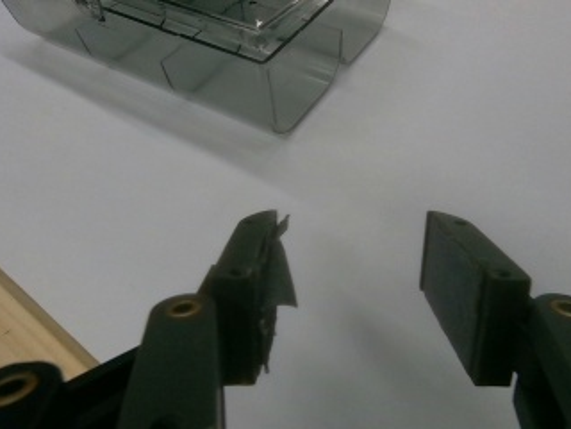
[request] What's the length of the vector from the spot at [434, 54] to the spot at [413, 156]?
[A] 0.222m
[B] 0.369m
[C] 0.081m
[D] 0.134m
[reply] [C] 0.081m
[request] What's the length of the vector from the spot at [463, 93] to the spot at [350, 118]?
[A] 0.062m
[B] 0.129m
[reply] [A] 0.062m
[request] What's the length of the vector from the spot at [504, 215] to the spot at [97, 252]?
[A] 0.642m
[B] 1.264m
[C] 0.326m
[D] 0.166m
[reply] [D] 0.166m
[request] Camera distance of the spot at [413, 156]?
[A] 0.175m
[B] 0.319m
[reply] [A] 0.175m
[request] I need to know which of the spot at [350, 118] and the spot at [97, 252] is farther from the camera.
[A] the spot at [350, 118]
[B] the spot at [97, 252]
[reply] [A] the spot at [350, 118]
